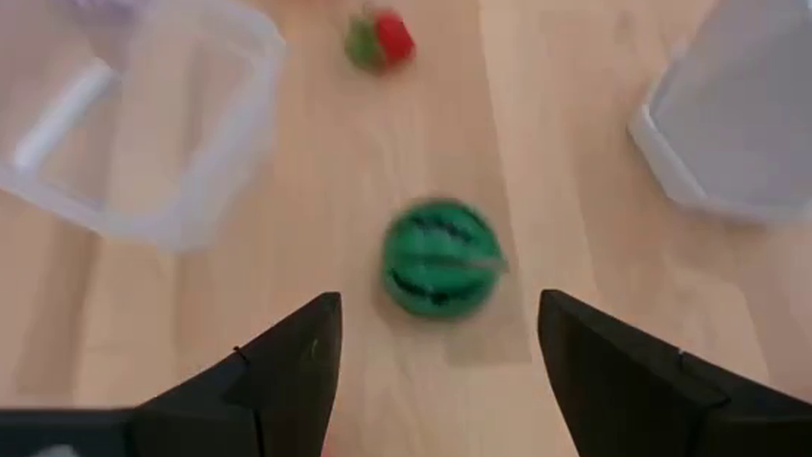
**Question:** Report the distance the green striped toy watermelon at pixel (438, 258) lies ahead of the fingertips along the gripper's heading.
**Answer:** 9.8 centimeters.

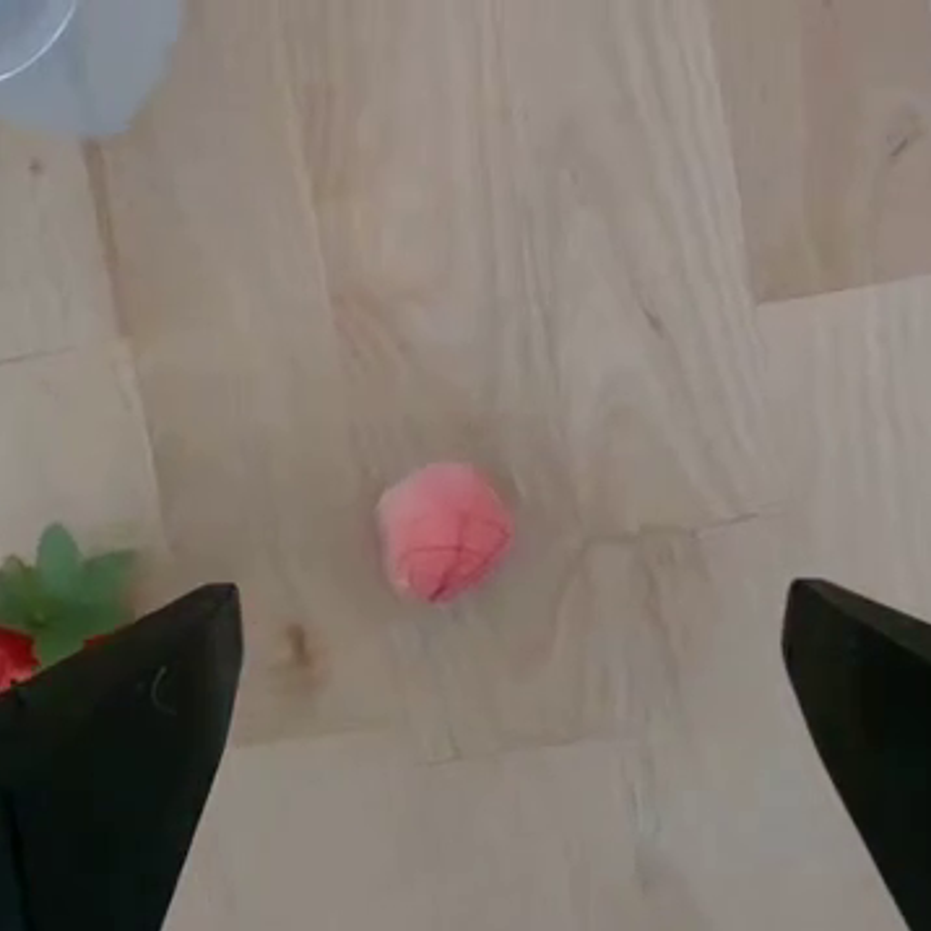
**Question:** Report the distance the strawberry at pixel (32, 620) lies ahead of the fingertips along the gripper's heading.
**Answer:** 5.4 centimeters.

